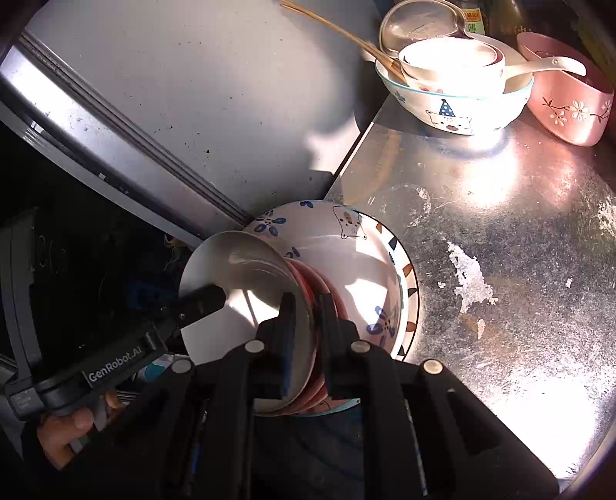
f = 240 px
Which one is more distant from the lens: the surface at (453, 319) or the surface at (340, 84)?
The surface at (340, 84).
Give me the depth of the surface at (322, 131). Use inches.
12.6 inches.
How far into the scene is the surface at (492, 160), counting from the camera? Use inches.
7.6 inches.
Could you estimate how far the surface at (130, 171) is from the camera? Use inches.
6.8 inches.
